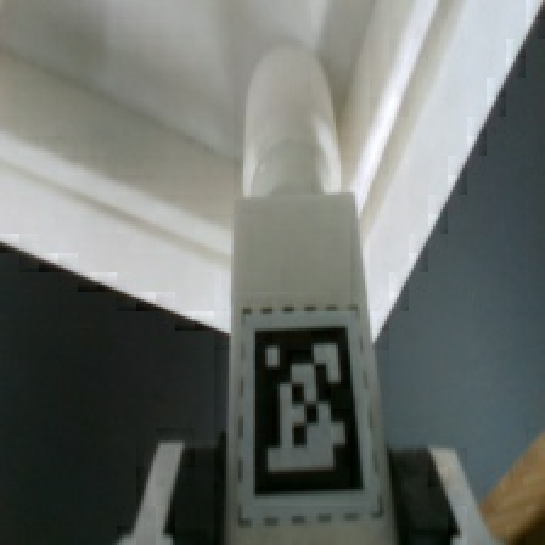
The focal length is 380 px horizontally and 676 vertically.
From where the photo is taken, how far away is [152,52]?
140 millimetres

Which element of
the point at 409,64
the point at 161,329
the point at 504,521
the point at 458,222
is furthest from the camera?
the point at 504,521

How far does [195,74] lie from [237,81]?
0.015 metres

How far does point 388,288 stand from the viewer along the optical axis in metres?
0.148

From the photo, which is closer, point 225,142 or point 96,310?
point 225,142

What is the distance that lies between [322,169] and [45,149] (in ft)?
0.306

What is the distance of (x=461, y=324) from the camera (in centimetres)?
20.2

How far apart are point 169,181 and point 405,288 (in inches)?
4.59

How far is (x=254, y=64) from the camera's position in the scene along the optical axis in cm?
14.2

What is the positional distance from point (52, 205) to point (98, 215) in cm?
1.5

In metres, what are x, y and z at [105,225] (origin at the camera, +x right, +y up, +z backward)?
(-0.060, 0.009, -0.136)

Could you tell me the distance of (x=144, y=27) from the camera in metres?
0.136

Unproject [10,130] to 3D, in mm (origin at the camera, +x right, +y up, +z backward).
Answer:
(-87, 25, -126)

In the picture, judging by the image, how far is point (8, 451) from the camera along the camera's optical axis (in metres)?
0.244

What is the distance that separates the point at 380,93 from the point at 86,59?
0.105 m

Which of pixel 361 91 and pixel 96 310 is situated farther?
pixel 96 310

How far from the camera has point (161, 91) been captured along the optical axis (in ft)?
0.479

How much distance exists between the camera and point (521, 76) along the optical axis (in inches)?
5.78

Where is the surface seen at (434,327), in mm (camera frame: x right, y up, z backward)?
(83, -17, -202)

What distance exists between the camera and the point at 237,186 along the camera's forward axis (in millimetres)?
153

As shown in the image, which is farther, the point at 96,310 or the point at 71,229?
the point at 96,310

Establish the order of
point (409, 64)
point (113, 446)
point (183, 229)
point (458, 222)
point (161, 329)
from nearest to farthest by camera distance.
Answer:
point (409, 64) → point (183, 229) → point (458, 222) → point (161, 329) → point (113, 446)

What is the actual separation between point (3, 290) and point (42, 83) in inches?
3.23
